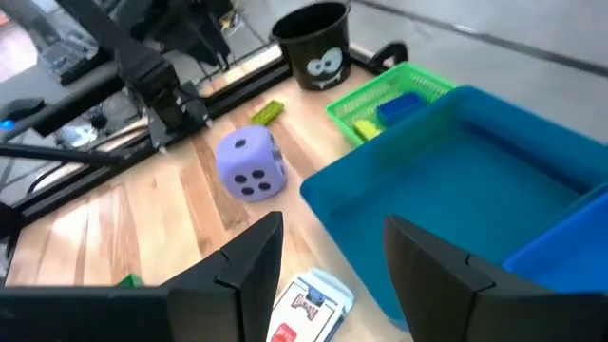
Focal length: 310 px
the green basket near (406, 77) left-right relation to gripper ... right
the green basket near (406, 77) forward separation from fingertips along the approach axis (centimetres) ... 40.3
